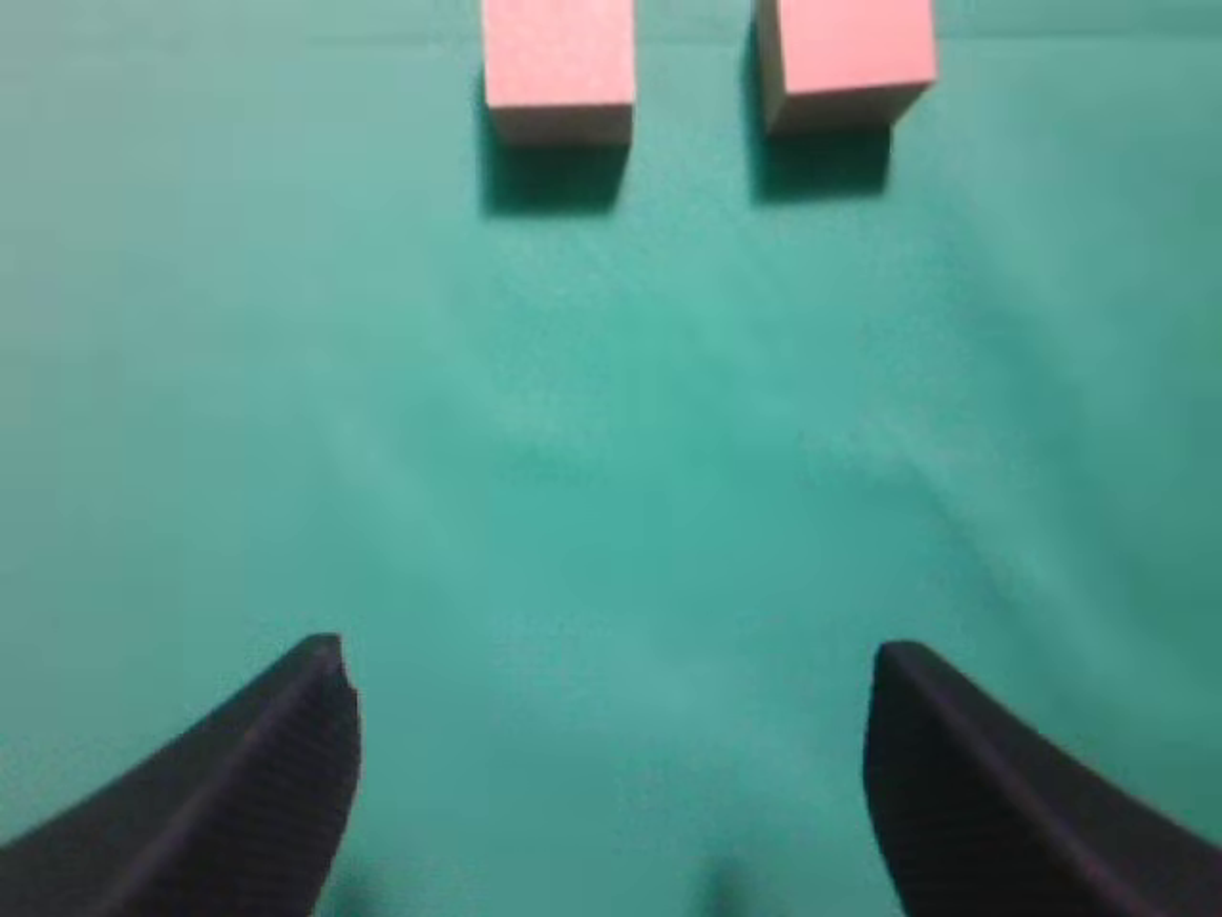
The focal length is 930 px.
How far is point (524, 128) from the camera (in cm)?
20.1
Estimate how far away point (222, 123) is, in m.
0.22
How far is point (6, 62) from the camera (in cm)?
21.7
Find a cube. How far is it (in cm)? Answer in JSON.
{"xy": [558, 56], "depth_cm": 18.7}
